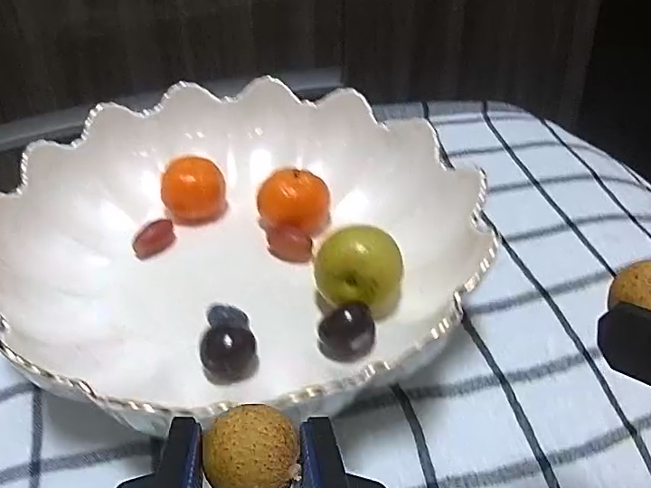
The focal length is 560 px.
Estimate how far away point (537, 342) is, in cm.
28.6
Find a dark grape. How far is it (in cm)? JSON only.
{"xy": [348, 329], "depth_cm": 26.9}
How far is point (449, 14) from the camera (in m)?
0.655
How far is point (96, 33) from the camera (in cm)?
59.7
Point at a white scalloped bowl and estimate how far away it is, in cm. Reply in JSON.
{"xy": [102, 325], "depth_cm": 30.5}
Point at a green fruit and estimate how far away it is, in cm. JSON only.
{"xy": [358, 260], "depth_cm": 27.7}
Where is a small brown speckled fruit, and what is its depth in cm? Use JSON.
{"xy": [248, 452], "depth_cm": 11.0}
